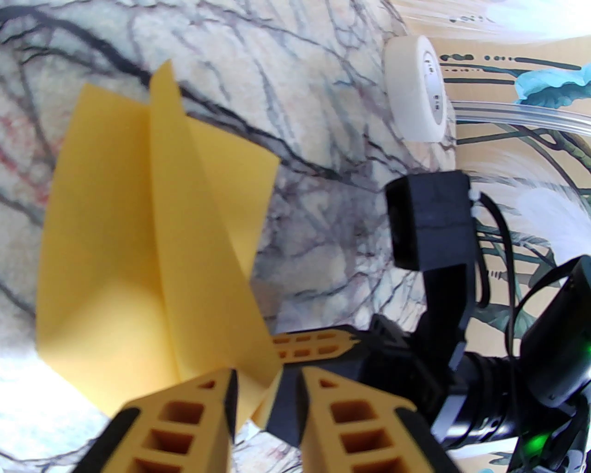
Prompt: Find the depth of point (125, 291).
a: 104mm b: 48mm
Response: a: 104mm

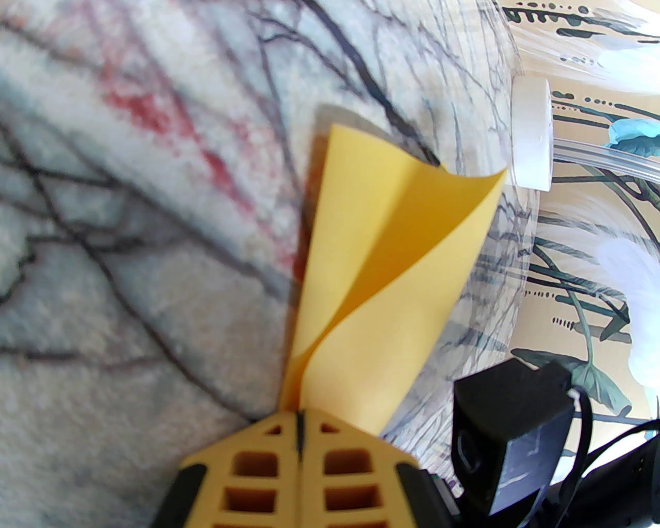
Prompt: Find the depth of point (577, 327).
a: 499mm b: 175mm c: 249mm d: 352mm
Response: a: 499mm

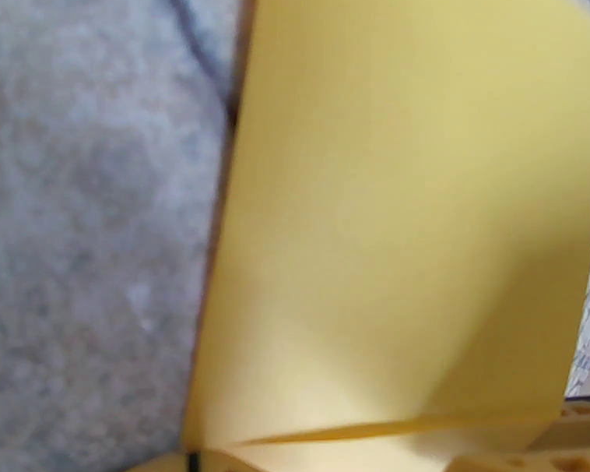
Prompt: Find the depth of point (553, 332).
a: 39mm b: 126mm c: 227mm d: 70mm
Response: b: 126mm

